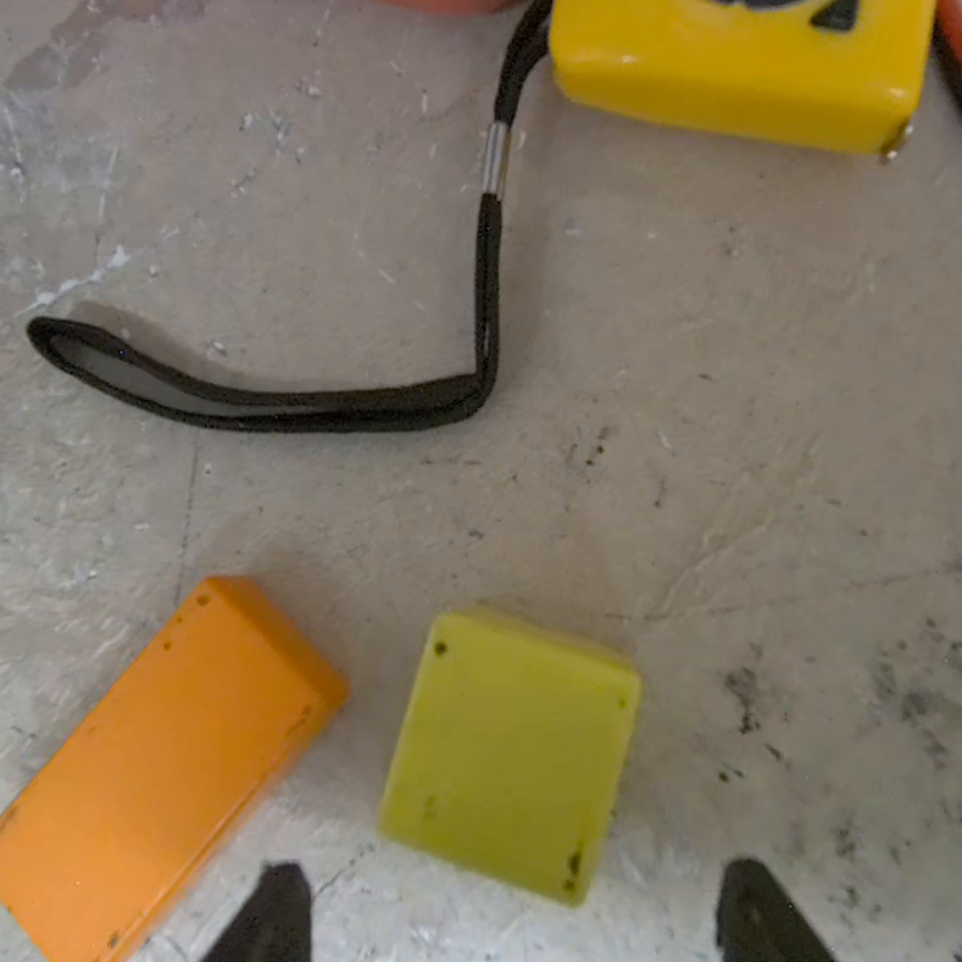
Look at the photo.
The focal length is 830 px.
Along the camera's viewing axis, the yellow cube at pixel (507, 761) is 11.1cm out.
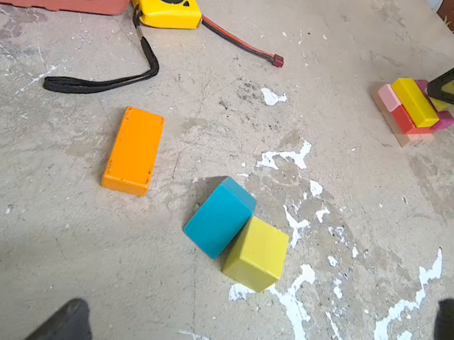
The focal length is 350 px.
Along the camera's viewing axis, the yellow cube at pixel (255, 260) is 21.7cm out.
